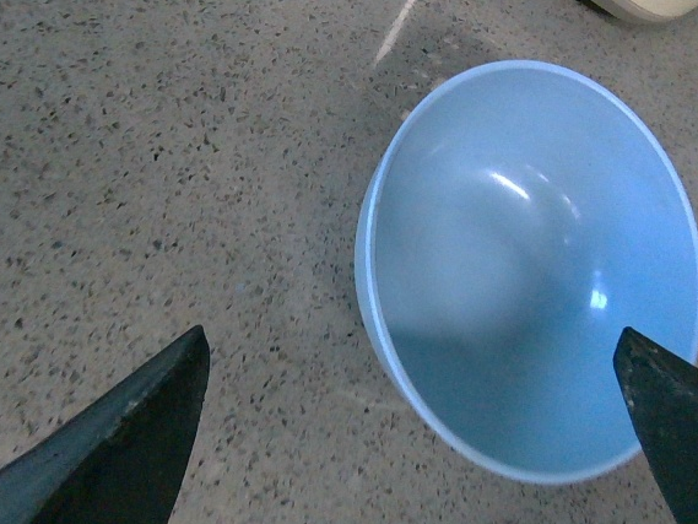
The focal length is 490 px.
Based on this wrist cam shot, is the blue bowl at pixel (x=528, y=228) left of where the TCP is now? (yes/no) No.
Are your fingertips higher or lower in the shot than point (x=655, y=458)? Higher.
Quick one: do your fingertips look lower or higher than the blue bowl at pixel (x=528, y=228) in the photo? Lower.
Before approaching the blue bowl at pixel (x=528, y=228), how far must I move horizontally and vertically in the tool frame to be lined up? Right 2.6 inches, down 1.4 inches.
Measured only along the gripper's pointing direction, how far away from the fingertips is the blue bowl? Roughly 4.5 inches.
